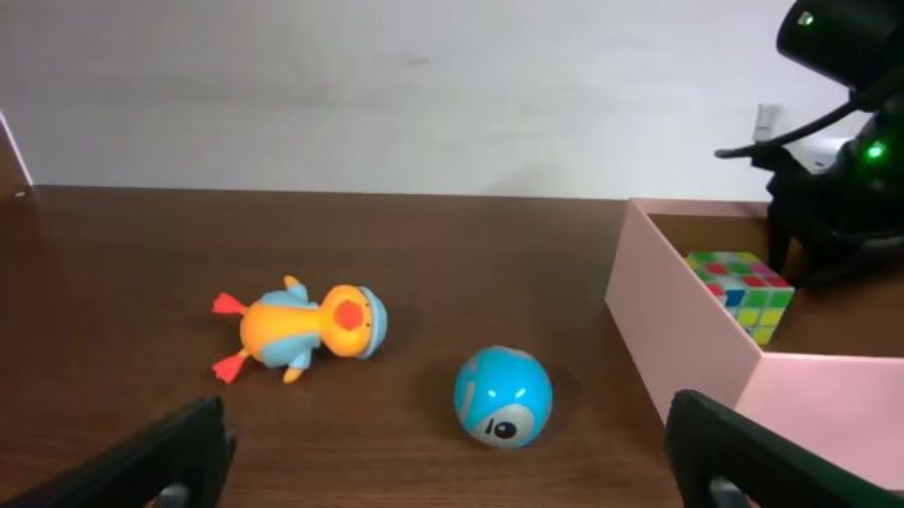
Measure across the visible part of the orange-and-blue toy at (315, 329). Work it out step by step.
Real size ≈ 10.0 cm
Edges: (240, 329), (386, 329)
Apparent size = 386 − 240 = 146 px
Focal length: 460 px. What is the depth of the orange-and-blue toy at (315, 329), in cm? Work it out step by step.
Depth = focal length × real size / apparent size = 460 × 10.0 / 146 = 31.5 cm
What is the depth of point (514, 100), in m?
0.564
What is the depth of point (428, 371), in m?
0.339
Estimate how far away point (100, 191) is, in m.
0.602
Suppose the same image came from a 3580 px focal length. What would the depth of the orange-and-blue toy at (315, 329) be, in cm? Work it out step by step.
Depth = focal length × real size / apparent size = 3580 × 10.0 / 146 = 245.2 cm
